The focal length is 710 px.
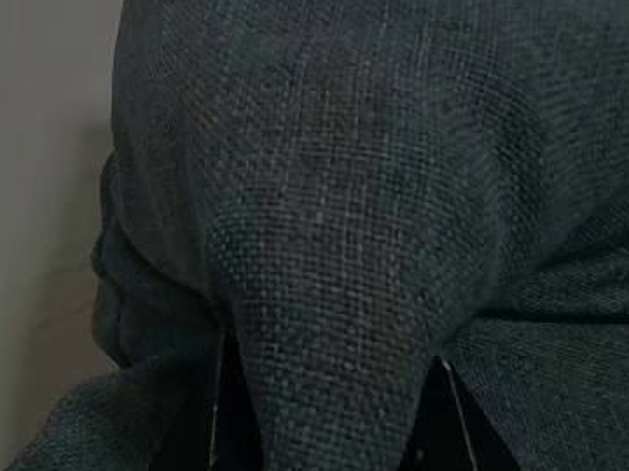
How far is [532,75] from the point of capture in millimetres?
90

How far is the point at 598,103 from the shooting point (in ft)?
0.31

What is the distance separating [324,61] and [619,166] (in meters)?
0.05

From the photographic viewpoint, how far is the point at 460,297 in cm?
7.8

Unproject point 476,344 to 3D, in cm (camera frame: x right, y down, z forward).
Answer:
(2.4, 1.6, 10.9)

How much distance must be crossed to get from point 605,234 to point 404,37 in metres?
0.05

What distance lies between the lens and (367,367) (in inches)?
2.67

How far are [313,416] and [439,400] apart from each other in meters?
0.02

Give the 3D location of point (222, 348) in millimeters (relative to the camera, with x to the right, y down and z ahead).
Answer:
(-11, 13, 81)

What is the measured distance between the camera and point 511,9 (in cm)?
9.7

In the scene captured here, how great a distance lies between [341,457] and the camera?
0.218 feet

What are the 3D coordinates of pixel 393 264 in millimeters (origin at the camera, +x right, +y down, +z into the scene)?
(8, 3, 70)

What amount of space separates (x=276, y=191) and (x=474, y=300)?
29 millimetres

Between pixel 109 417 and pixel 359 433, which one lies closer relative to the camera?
pixel 359 433

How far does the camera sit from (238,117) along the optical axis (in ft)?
0.27

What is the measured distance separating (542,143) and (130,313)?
0.351ft

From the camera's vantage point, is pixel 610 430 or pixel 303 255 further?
pixel 610 430

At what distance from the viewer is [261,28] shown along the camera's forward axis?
0.10m

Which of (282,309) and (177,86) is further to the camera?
(177,86)

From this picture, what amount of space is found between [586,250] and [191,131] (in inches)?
2.59

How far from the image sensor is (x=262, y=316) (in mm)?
70
